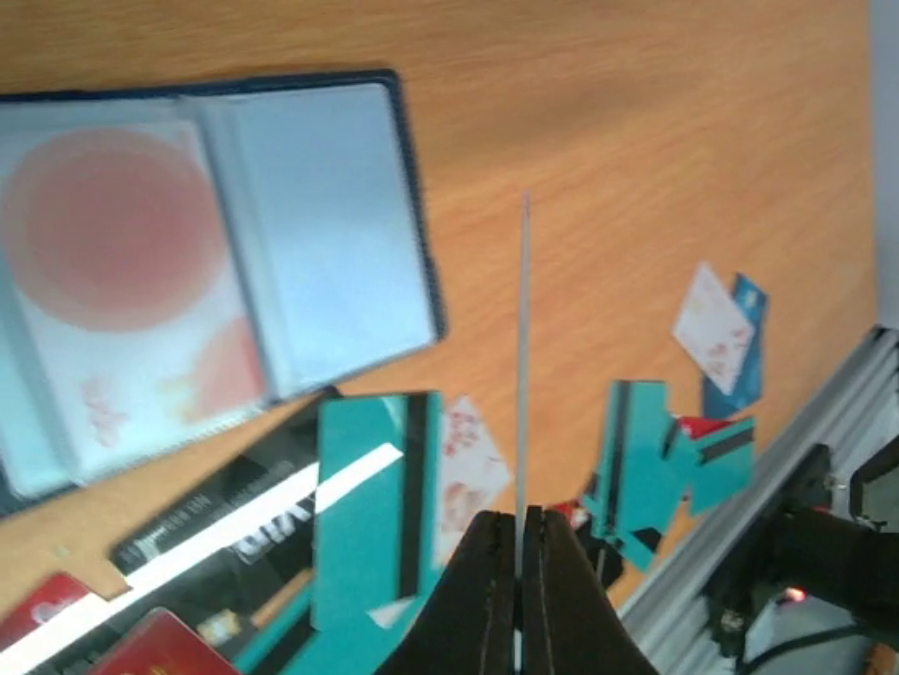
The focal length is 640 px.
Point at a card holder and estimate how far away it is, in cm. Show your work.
Pixel: (213, 249)
Edges: (199, 86), (224, 426)
Span in pixels = sqrt((224 - 199)^2 + (426 - 86)^2) = 341 px
Physical span: about 10.2 cm
Distance from the camera = focal length * physical span / span in pixels = 640 * 10.2 / 341 = 19.1 cm
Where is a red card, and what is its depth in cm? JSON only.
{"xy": [162, 659], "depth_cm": 19.8}
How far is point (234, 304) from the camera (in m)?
0.194
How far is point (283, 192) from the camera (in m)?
0.203
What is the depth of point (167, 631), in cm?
19.8
